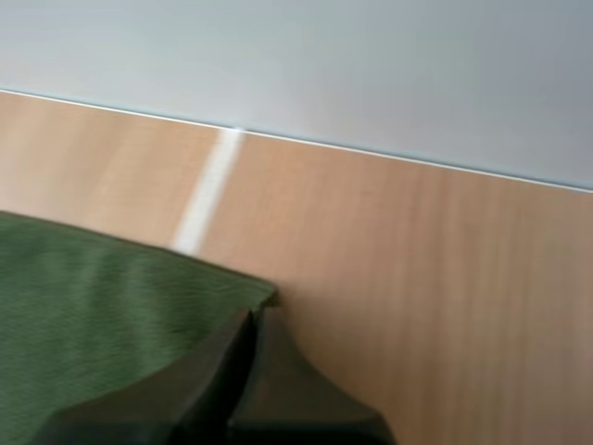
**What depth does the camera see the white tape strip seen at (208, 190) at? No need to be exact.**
17 cm

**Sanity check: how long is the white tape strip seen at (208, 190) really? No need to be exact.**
7 cm

